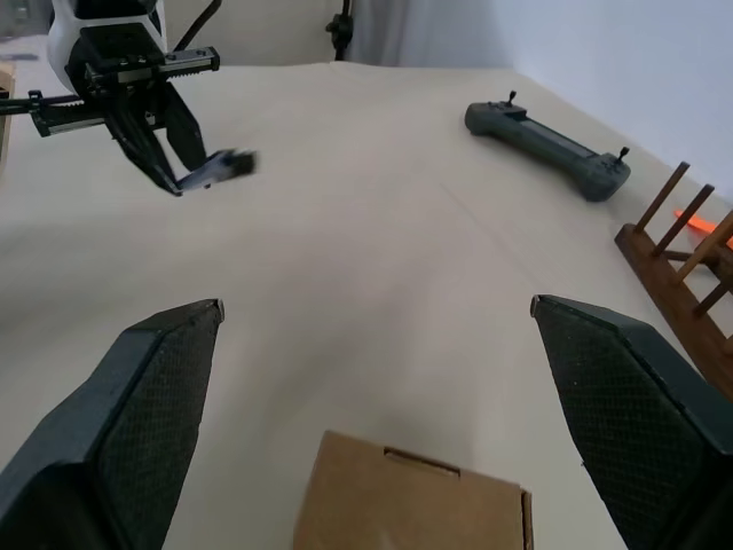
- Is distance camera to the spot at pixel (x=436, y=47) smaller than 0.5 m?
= nope
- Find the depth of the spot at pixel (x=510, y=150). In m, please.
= 0.577
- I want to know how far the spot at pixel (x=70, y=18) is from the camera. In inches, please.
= 9.2
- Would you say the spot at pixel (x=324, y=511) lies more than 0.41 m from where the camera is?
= nope
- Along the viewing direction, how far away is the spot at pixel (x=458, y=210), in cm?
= 45.3
